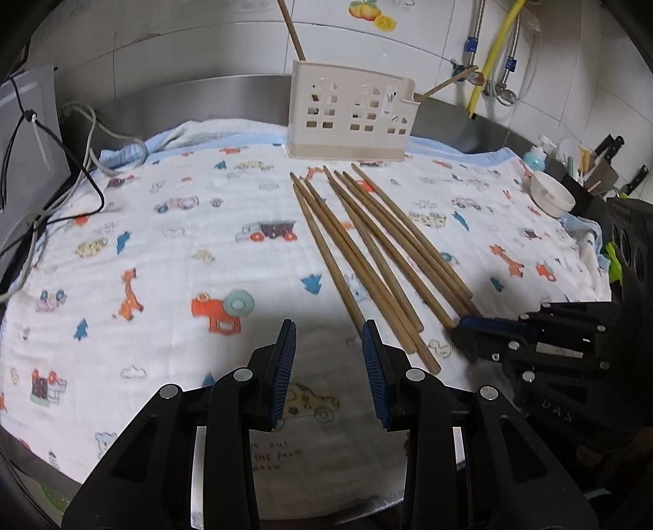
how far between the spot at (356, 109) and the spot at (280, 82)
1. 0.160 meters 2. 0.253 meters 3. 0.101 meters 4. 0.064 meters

1

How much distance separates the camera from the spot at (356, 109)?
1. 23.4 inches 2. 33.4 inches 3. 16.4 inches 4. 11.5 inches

4

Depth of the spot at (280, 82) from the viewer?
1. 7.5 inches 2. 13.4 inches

2

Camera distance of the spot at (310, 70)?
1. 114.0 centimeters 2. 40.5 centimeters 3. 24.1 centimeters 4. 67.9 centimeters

3

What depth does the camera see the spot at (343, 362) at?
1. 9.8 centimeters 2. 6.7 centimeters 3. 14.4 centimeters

3

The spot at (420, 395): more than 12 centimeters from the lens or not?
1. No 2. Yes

1

